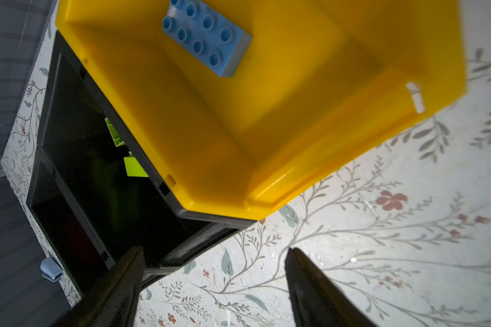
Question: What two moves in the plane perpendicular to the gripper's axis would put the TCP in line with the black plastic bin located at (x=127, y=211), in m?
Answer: left by 0.093 m; down by 0.060 m

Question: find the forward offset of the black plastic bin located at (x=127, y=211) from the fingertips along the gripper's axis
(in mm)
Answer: 92 mm

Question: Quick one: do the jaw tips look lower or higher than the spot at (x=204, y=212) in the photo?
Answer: lower

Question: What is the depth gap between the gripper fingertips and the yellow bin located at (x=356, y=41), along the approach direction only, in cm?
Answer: 6.6 cm

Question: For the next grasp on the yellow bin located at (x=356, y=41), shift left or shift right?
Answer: right

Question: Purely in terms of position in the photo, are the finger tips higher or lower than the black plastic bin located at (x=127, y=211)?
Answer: lower

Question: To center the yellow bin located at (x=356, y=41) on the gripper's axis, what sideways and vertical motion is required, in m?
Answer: right by 0.080 m; up by 0.087 m

